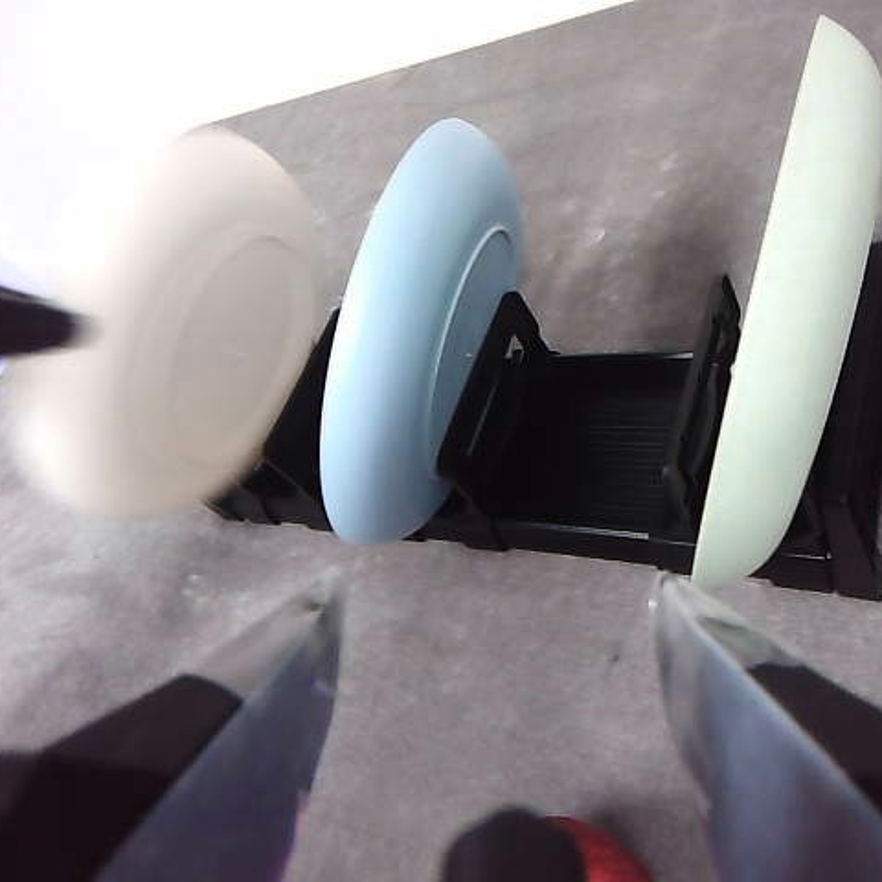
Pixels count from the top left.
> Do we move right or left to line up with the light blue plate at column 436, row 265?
left
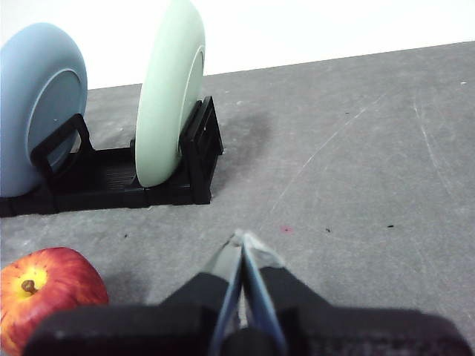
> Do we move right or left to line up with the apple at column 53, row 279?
left
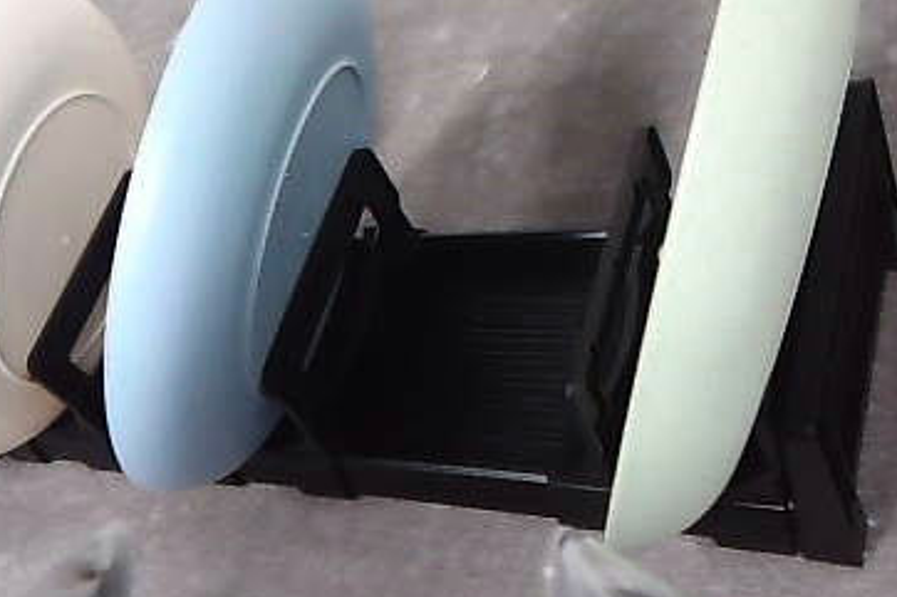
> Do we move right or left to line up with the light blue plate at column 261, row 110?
left
